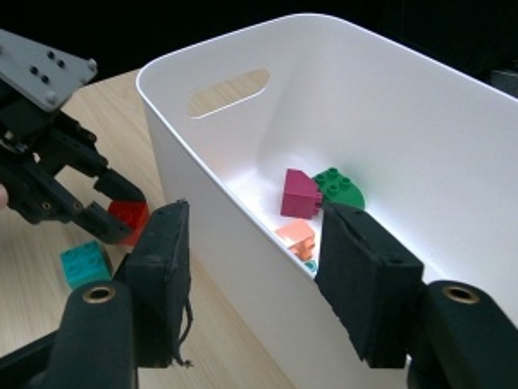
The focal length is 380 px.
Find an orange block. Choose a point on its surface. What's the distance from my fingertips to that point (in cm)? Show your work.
Where the fingertips would meet: at (252, 227), depth ≈ 11.2 cm
Orange block: at (295, 233), depth ≈ 29.6 cm
Ahead = object depth − fingertip depth = 29.6 − 11.2 = 18.4 cm
Right of the fingertips ≈ 4.8 cm
Down from the fingertips ≈ 1.5 cm
Straight-line distance = √(ahead² + right² + down²) = √(18.4² + 4.8² + 1.5²) = 19.1 cm
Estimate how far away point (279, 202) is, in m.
0.36
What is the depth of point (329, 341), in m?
0.16
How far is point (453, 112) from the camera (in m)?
0.25
